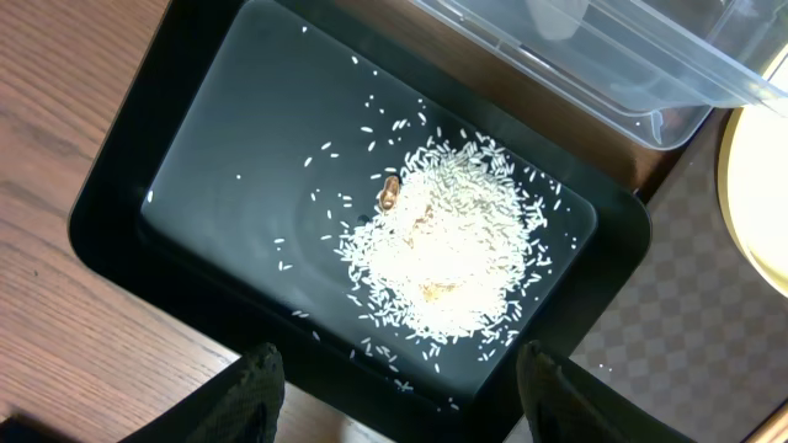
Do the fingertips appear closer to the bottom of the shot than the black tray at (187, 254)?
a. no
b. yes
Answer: b.
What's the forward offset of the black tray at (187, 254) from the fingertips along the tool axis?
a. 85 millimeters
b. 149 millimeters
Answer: b.
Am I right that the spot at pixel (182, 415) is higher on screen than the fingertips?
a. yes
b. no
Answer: b.
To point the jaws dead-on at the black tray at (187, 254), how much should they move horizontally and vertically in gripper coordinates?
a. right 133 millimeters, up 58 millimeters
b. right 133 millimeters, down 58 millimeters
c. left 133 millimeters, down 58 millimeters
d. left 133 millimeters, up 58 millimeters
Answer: c.
